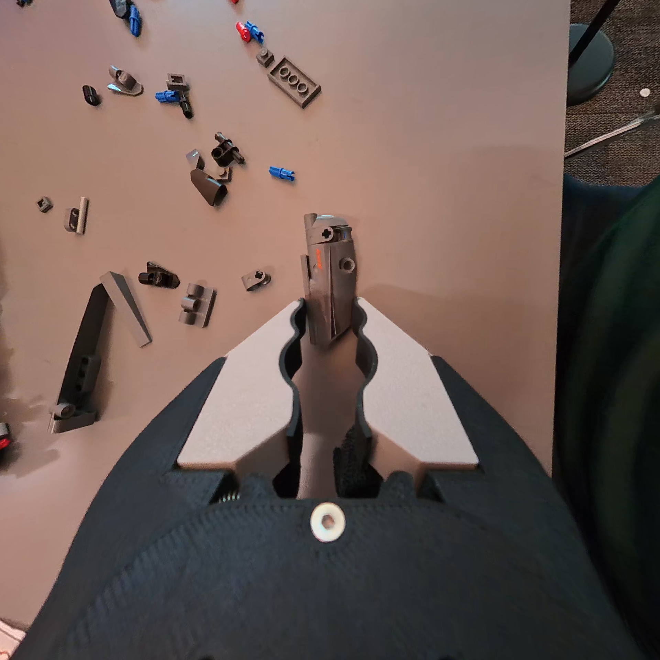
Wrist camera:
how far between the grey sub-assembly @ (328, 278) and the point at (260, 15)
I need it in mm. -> 180 millimeters
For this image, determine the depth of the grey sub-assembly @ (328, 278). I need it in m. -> 0.143 meters
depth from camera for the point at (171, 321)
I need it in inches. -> 6.6 inches
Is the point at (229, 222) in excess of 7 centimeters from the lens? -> yes
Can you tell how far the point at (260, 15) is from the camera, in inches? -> 6.9 inches
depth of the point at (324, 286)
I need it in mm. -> 144 millimeters
